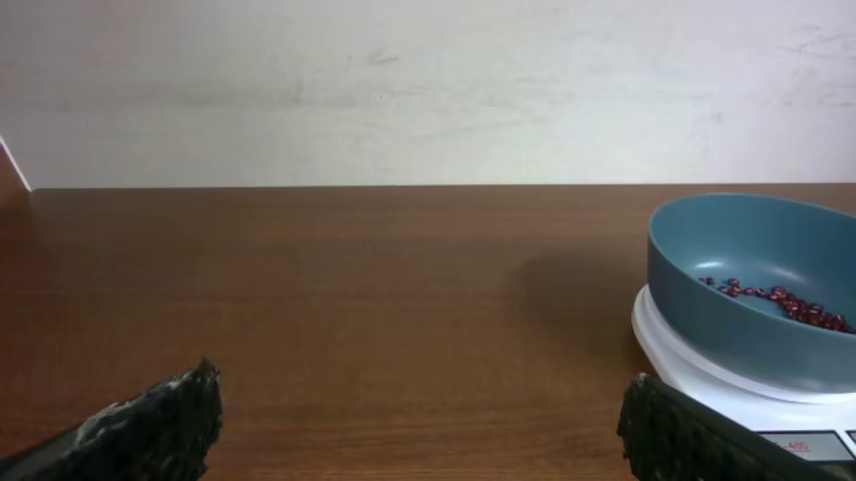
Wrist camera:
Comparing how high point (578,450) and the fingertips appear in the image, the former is lower.
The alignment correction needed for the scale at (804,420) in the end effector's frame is 22.7 cm right and 13.9 cm down.
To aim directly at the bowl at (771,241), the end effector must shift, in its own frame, down.
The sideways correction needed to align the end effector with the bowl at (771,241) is 27.8 cm right.
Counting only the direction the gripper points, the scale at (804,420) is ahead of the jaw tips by 11.5 cm.
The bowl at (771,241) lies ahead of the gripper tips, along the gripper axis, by 24.3 cm.
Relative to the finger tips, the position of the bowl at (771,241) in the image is higher.
